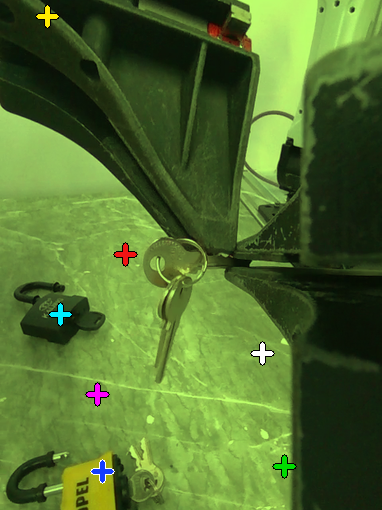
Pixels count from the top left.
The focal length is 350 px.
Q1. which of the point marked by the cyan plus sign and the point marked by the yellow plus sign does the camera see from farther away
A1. The point marked by the cyan plus sign

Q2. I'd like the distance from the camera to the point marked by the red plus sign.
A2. Around 0.496 m

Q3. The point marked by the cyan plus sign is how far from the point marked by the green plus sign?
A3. Around 0.243 m

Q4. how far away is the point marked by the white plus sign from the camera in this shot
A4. Around 0.353 m

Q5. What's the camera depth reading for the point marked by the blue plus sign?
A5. Around 0.229 m

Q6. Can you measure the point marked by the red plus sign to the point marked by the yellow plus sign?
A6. Around 0.400 m

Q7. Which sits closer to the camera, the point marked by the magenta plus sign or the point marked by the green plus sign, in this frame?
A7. The point marked by the green plus sign

